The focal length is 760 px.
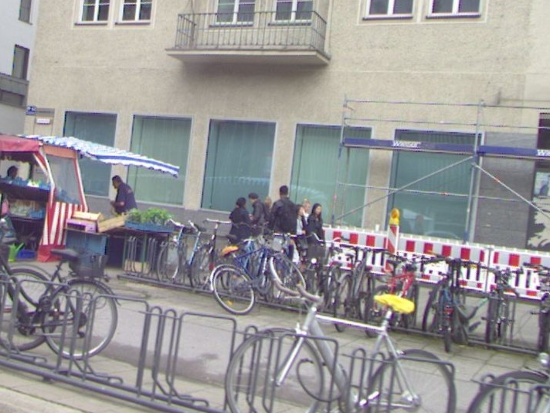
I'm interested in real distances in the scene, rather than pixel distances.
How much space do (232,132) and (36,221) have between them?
9240mm

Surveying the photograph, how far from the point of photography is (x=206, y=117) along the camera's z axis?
22015 millimetres

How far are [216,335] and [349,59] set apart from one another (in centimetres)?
1337

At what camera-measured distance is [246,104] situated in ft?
70.7

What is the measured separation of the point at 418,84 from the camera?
786 inches

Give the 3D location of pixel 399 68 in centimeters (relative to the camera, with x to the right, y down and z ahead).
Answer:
(304, -336, 2012)

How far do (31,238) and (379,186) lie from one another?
9.43 metres

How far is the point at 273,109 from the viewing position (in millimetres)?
21285

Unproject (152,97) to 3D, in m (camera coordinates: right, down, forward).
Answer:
(-3.71, -3.15, 22.68)

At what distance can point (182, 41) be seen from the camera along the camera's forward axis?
880 inches

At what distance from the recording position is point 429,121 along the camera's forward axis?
18.9 meters

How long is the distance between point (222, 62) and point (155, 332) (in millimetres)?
14626

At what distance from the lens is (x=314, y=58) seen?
66.4 feet

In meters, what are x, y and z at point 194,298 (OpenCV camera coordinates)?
(-1.22, 1.31, 11.30)

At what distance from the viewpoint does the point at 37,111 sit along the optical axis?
24.3 metres

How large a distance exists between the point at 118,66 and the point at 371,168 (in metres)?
8.41

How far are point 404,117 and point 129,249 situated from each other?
8.38 meters

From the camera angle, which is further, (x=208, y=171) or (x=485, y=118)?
(x=208, y=171)

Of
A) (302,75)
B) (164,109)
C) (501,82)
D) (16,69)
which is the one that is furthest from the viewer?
(16,69)

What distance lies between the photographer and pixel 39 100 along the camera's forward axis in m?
24.2

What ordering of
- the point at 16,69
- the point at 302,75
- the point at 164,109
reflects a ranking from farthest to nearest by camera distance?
the point at 16,69
the point at 164,109
the point at 302,75

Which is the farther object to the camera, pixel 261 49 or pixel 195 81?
pixel 195 81
